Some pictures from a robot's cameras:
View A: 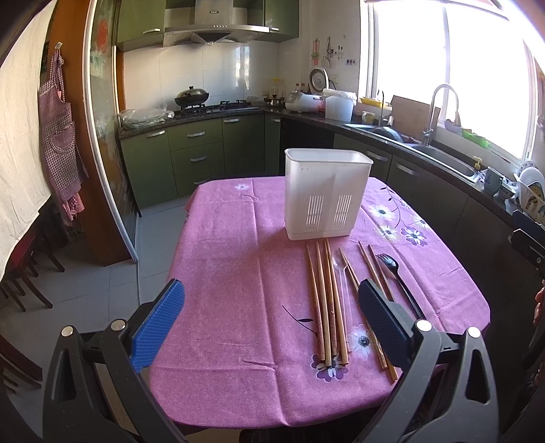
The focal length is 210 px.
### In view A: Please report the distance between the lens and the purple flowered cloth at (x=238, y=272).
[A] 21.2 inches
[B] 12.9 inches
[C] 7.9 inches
B

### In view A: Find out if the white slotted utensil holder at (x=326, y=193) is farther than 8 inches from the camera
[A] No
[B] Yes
B

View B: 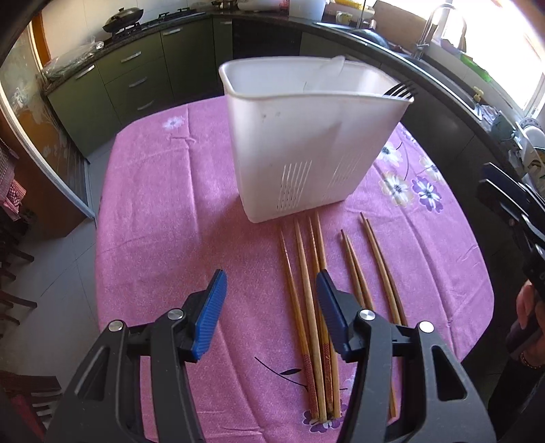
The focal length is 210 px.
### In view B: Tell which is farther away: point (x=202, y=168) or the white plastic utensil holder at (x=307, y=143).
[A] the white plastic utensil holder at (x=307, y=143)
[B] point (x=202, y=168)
B

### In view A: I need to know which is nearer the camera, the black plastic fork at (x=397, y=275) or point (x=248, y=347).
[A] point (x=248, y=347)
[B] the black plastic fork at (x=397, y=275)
A

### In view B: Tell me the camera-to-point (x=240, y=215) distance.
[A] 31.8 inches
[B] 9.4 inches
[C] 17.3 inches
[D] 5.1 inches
B

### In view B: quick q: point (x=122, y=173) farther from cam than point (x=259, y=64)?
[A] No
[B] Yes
B

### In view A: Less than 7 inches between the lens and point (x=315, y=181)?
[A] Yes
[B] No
B

